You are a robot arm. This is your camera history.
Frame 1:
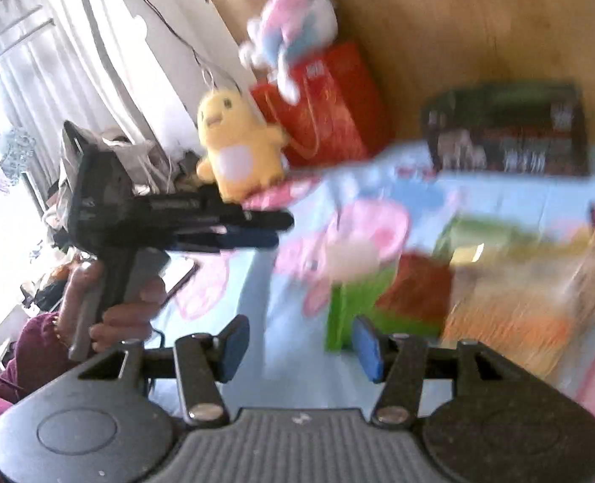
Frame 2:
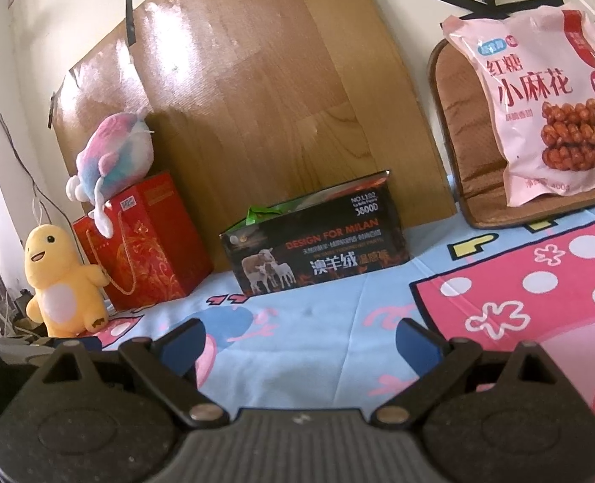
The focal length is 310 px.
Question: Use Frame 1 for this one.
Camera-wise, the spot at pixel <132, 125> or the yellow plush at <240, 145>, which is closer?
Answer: The yellow plush at <240, 145>

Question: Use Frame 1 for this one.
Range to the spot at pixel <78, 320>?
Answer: About 222 mm

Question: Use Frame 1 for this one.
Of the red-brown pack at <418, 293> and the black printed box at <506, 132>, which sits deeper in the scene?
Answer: The black printed box

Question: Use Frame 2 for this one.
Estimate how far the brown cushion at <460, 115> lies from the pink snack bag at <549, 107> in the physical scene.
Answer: About 132 mm

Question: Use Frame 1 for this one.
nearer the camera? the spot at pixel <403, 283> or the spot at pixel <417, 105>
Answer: The spot at pixel <403, 283>

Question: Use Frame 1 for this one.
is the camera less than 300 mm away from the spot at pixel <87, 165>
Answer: Yes

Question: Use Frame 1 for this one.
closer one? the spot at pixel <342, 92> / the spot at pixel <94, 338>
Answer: The spot at pixel <94, 338>

